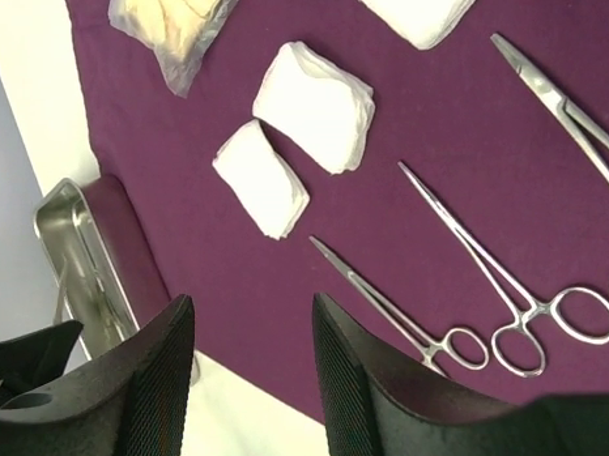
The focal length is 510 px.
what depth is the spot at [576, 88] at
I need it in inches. 8.5
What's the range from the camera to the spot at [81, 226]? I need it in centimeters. 56.4
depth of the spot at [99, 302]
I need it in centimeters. 57.8
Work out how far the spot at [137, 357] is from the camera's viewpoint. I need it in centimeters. 9.7
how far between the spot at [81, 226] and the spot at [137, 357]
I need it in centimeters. 52.0
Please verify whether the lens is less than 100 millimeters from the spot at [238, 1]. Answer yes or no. no
